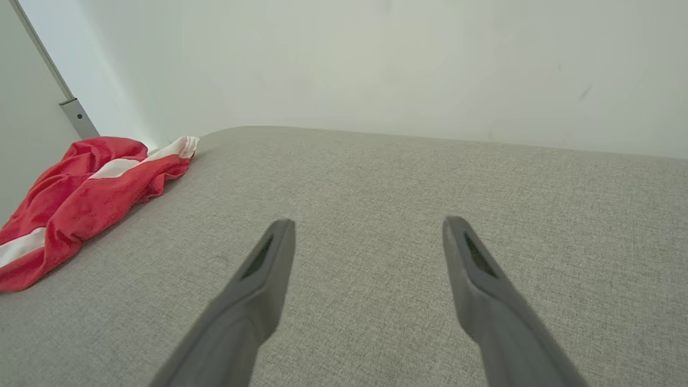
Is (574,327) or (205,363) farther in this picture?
(574,327)

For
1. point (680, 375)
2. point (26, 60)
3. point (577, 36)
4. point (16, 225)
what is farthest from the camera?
point (26, 60)

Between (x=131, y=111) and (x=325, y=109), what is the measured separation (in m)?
0.728

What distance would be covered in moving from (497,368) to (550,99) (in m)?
0.518

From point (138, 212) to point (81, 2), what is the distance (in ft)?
2.927

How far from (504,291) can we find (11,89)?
4.022 ft

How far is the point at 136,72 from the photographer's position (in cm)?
102.5

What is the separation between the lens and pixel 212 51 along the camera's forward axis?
2.684ft

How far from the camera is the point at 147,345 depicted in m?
0.246

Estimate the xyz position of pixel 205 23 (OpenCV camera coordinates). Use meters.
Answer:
(-0.278, -0.343, 0.789)

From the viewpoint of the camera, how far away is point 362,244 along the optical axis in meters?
0.269

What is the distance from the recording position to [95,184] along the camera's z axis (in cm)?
39.1

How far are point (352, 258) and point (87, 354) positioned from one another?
0.628ft

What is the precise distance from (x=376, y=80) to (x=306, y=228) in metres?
0.400

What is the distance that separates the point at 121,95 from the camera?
112.6cm

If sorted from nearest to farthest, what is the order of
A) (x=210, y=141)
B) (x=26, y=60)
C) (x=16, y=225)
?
1. (x=16, y=225)
2. (x=210, y=141)
3. (x=26, y=60)

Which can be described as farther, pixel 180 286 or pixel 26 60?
pixel 26 60

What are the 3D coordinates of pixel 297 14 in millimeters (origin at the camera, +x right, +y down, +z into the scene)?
(-78, -304, 651)

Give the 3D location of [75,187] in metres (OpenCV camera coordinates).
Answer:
(-0.292, -0.006, 0.425)

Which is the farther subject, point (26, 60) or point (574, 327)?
point (26, 60)

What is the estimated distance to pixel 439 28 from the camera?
20.74 inches

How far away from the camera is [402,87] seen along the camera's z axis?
607mm

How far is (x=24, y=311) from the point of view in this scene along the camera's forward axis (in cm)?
31.8
